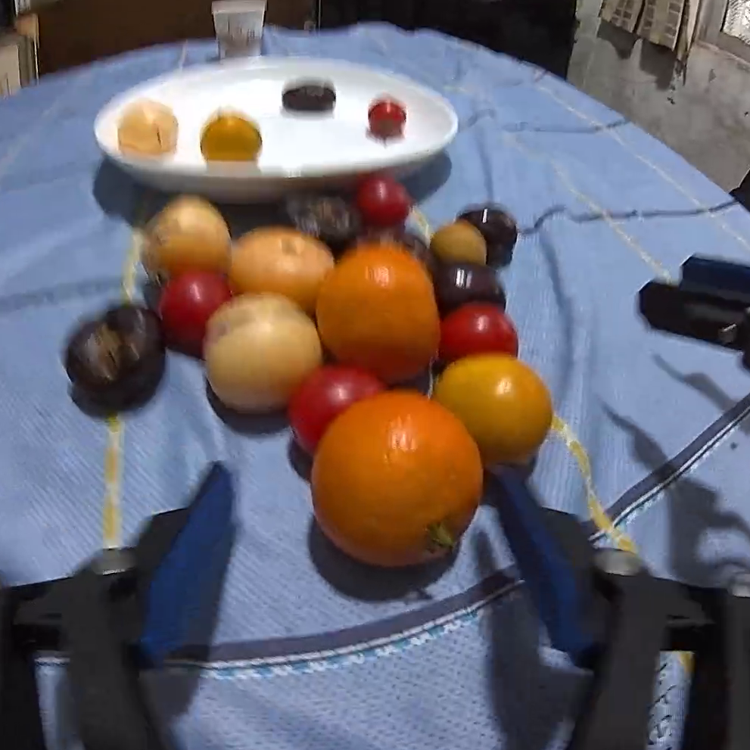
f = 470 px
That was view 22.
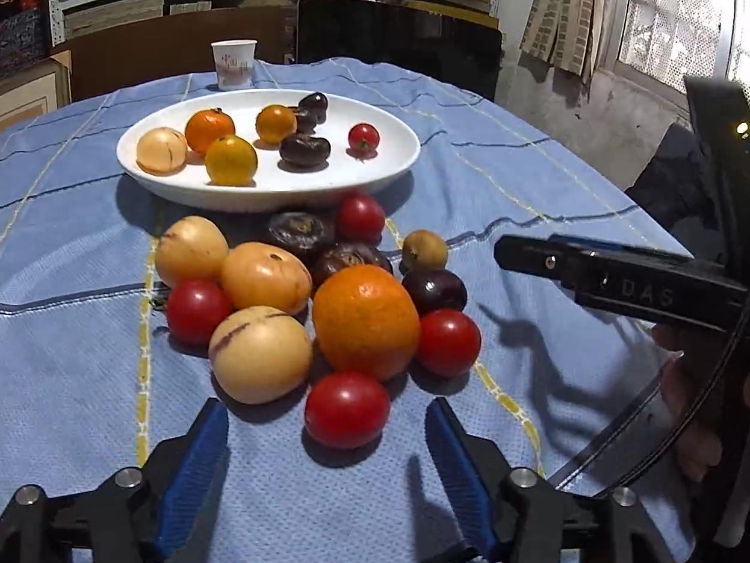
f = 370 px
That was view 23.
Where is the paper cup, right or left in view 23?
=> Left.
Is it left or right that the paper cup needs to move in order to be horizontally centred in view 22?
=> Right.
